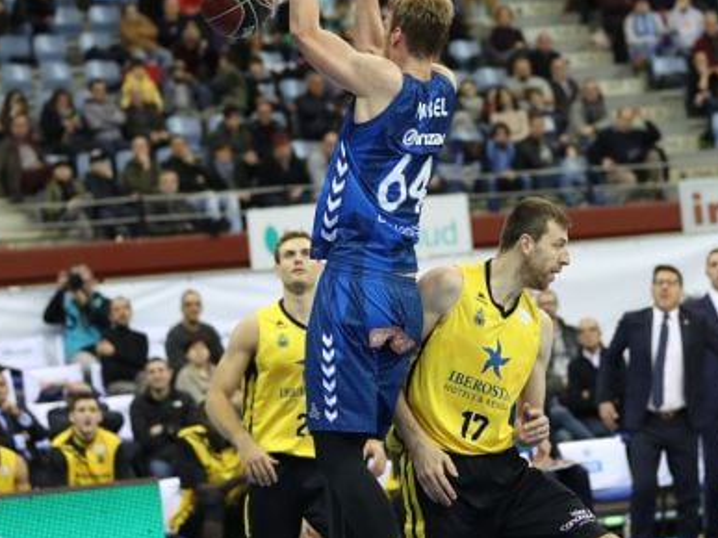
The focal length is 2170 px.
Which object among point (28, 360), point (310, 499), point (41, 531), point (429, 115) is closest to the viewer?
point (429, 115)

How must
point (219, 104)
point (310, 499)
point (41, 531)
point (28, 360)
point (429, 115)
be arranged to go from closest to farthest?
1. point (429, 115)
2. point (310, 499)
3. point (41, 531)
4. point (28, 360)
5. point (219, 104)

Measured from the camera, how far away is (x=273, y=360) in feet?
32.9

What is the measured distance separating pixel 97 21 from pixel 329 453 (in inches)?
728

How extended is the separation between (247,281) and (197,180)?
2.33 metres

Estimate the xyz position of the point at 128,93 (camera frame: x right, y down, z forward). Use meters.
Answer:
(-2.46, -1.87, 23.15)

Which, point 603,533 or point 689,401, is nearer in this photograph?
point 603,533

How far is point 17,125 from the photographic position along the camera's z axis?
2209cm

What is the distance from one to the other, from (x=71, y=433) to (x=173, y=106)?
8.49 m

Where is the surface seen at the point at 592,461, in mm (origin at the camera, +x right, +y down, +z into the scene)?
(1787, 1467, 16669)

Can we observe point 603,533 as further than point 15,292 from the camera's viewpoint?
No

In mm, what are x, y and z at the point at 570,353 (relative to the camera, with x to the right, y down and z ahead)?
(1831, 730, 18848)

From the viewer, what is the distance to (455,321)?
8324 mm

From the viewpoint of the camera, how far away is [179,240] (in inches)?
853

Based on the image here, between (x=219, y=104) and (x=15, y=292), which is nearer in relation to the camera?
(x=15, y=292)

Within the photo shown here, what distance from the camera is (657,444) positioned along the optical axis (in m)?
15.3

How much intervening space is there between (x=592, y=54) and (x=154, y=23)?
585 centimetres

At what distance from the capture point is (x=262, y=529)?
31.2 feet

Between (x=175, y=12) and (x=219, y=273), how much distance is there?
5.92 m

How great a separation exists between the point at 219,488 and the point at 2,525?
5.34 ft

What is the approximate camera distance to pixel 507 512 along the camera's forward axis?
834 centimetres

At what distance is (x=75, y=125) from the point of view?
22.5 m

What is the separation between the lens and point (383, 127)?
25.4ft
